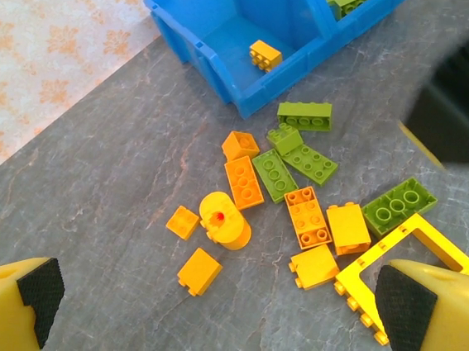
If someone blew on the orange brick at (352,239) from the side facing the middle of the photo, which way would it drift in the image, left or right?
Answer: right
Would nudging the orange brick at (352,239) rightward in the camera's view give it more room from the orange lego at (246,189)?
Answer: yes
